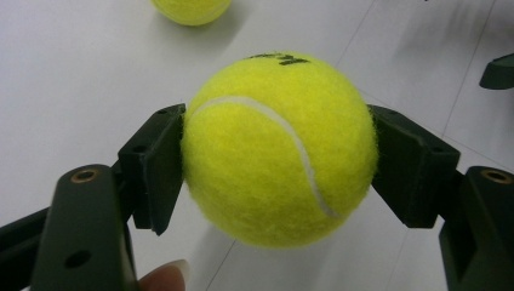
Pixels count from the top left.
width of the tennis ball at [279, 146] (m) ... 0.068
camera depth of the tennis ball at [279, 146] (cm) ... 7.7
